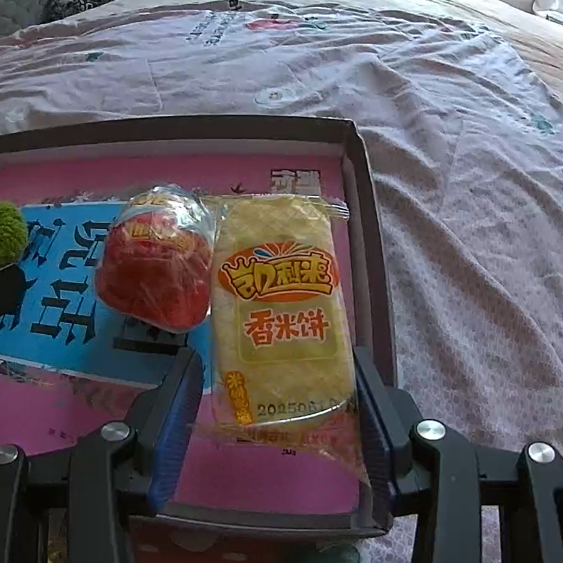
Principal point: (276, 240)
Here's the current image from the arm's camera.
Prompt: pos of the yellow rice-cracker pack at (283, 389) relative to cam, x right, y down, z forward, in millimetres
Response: (2, 34, 95)

